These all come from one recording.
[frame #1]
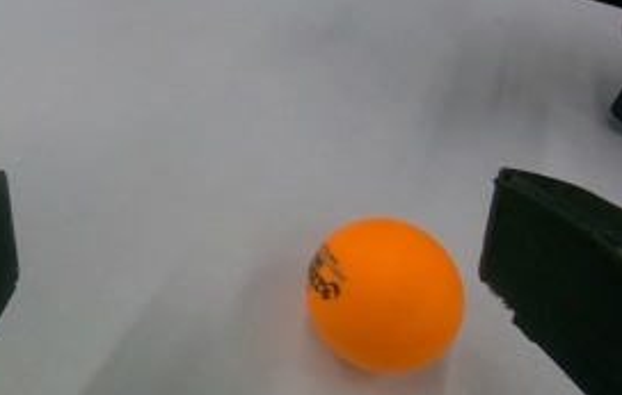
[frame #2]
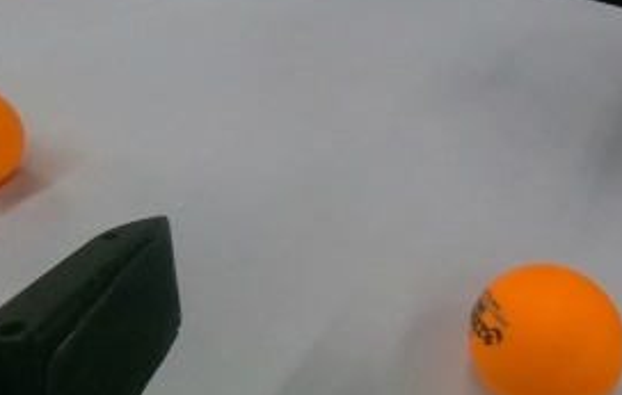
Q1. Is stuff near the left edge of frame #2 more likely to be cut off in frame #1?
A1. yes

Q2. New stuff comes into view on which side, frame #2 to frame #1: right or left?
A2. right

